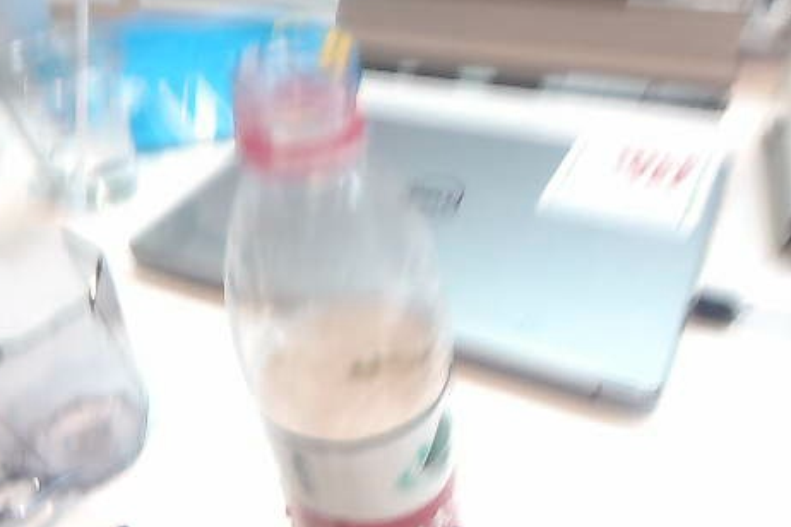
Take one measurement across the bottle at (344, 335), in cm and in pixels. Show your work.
Real size: about 5.6 cm
Opposite edges: (240, 356), (445, 316)
Size in the image = sqrt((445 - 240)^2 + (356 - 316)^2) = 209 px
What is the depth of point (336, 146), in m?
0.18
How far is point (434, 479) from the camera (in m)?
0.23
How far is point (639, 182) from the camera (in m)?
0.48
